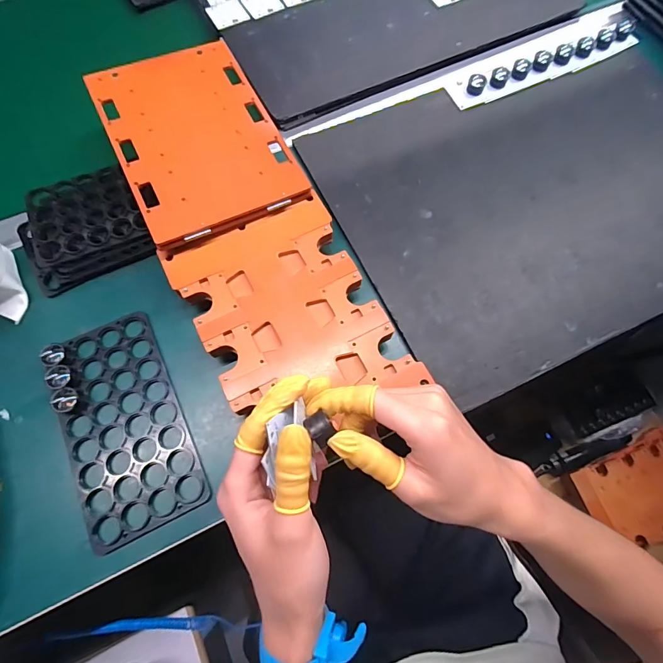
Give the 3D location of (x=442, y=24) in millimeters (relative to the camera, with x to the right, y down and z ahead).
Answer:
(149, -411, 515)

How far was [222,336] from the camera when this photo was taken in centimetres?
34.8

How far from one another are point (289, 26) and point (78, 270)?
41.8 centimetres

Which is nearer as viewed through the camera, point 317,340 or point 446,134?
point 317,340

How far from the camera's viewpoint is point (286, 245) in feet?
1.243

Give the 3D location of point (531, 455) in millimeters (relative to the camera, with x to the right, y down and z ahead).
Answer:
(434, 269, 834)

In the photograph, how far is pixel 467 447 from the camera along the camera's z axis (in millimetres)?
238

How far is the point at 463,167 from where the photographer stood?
452 millimetres

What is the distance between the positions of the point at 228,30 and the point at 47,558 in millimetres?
623

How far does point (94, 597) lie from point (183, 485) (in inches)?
28.70

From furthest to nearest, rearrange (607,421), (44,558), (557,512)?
(607,421) > (44,558) > (557,512)

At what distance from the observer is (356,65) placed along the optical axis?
19.47 inches

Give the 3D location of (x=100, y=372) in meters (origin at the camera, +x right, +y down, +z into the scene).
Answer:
(-0.219, 0.038, 0.365)

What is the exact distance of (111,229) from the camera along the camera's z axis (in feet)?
1.300

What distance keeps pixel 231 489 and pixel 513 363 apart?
0.920ft

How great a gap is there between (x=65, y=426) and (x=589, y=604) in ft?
1.571

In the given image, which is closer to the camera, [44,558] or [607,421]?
[44,558]

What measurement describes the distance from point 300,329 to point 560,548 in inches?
10.08

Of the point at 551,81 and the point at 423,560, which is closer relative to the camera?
the point at 423,560

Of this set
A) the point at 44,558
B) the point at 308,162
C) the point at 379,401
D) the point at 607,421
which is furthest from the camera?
the point at 607,421

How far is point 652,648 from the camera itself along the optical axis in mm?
310

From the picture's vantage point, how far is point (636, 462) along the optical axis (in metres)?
0.792

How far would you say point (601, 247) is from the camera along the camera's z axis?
0.410m
